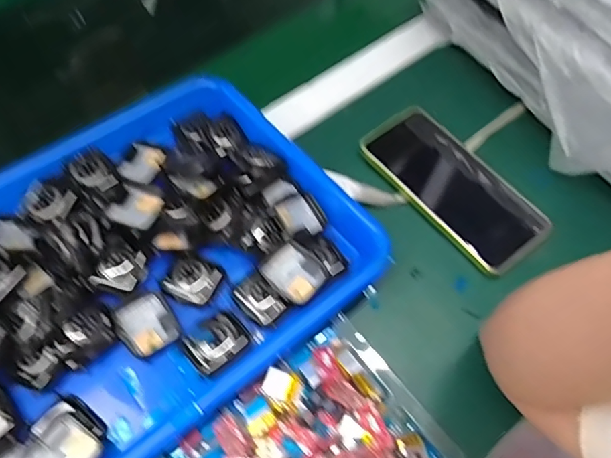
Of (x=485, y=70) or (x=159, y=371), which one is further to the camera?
(x=485, y=70)

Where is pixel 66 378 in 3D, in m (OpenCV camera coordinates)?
(-0.157, 0.099, 0.325)

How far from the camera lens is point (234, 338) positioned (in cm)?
34.2

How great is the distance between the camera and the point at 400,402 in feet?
1.118

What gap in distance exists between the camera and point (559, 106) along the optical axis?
408 mm

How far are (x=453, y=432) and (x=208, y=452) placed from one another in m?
0.159

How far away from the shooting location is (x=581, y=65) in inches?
15.25

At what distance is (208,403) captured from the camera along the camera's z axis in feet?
1.079

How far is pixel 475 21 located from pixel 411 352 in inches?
11.94

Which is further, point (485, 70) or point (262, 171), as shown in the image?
point (485, 70)

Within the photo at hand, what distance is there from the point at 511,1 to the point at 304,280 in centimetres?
28.2

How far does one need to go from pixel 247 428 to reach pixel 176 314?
9.1 cm

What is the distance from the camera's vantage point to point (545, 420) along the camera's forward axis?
12.07 inches

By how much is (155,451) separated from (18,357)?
106 mm

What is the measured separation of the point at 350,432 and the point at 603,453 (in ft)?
0.453

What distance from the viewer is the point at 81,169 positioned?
384 millimetres

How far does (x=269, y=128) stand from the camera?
422mm

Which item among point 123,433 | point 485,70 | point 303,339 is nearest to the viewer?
point 123,433

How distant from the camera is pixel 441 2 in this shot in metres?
0.487

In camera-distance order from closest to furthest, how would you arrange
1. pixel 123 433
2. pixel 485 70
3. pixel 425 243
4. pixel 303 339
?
pixel 123 433
pixel 303 339
pixel 425 243
pixel 485 70

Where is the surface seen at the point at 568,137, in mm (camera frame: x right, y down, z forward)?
(211, -74, 415)

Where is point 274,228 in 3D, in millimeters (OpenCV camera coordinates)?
(-23, 0, 373)

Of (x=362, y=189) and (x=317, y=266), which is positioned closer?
(x=317, y=266)
